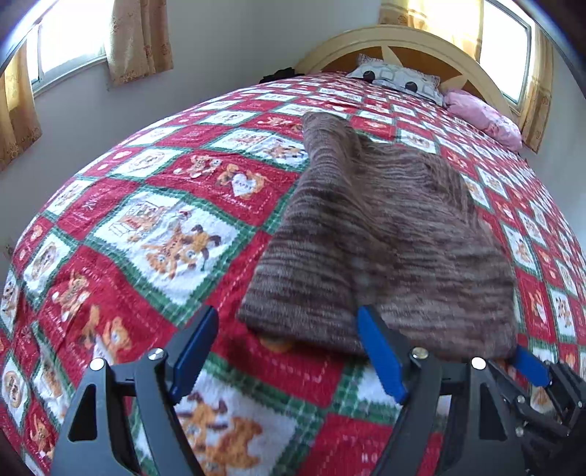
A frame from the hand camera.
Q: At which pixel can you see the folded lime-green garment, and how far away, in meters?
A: Not in frame
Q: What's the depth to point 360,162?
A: About 0.207 meters
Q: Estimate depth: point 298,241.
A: About 0.126 meters
